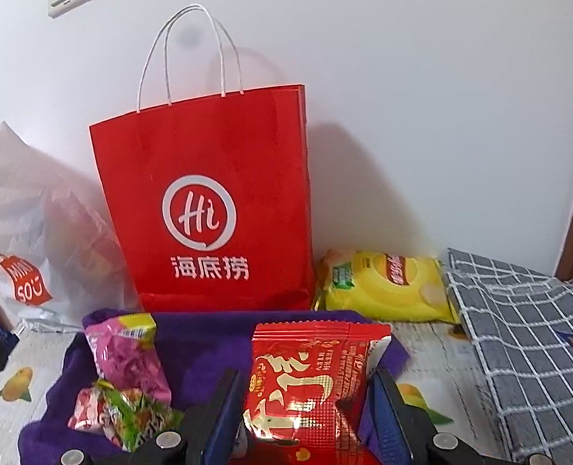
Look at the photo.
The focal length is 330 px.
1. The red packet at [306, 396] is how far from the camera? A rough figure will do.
3 inches
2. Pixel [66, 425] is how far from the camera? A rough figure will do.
9 inches
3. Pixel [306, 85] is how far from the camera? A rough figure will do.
15 inches
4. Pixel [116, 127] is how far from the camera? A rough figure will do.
12 inches
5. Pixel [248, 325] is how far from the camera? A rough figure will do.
14 inches
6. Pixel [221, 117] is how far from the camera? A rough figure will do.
11 inches
